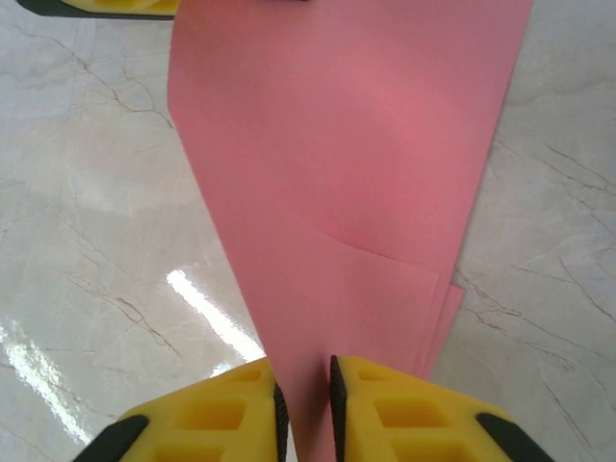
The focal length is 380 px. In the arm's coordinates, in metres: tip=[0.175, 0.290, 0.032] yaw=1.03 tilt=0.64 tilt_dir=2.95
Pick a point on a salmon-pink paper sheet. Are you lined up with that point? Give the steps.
Salmon-pink paper sheet: at (334, 119)
Spot straight below the gripper: (309, 375)
Offset right in the image ~ 0.003 m
Offset up in the image ~ 0.074 m
Image right, in the arm's axes = (cos(yaw), sin(yaw)) = (cos(1.03), sin(1.03)) = (0.515, 0.857)
Image up, in the arm's axes = (-sin(yaw), cos(yaw)) = (-0.857, 0.515)
Move = offset right * image right + offset up * image up = 0.003 * (0.515, 0.857) + 0.074 * (-0.857, 0.515) = (-0.062, 0.041) m
New position = tip + move = (0.175, 0.290) + (-0.062, 0.041) = (0.113, 0.331) m
Distance to move = sqrt((-0.062)**2 + 0.041**2) = 0.074 m
Lined up (within 0.02 m)? 0.074 >= 0.02, so no
